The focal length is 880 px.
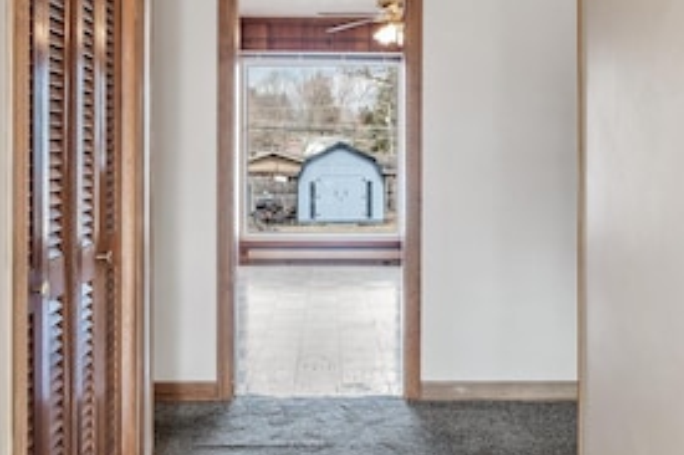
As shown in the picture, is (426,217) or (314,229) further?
(314,229)

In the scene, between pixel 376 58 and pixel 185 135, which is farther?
pixel 376 58

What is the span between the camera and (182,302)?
4256 mm

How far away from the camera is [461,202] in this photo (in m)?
4.29

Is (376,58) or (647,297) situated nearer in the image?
(647,297)

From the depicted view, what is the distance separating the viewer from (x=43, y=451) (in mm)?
2129

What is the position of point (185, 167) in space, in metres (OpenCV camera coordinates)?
(-0.76, -0.29, 4.21)

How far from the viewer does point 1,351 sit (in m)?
1.75

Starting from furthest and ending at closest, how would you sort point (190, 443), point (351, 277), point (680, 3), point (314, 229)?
point (314, 229), point (351, 277), point (190, 443), point (680, 3)

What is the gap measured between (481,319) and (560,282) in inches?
16.9

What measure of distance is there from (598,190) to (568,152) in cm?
237

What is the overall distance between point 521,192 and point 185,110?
1679 millimetres

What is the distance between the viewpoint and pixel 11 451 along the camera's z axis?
1815mm

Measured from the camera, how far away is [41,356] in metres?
2.10

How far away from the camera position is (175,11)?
4134 mm

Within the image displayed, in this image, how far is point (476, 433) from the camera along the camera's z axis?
12.6 ft

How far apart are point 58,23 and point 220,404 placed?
2.45 meters

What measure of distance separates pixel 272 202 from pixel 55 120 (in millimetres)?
8332

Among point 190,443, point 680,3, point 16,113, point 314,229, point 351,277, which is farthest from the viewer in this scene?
point 314,229

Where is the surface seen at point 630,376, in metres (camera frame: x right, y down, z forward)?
(0.57, 0.29, 1.76)

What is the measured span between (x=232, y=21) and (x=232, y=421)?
1845 mm

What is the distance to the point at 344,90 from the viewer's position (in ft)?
34.1

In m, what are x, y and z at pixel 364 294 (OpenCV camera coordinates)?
(0.18, 0.54, 7.36)
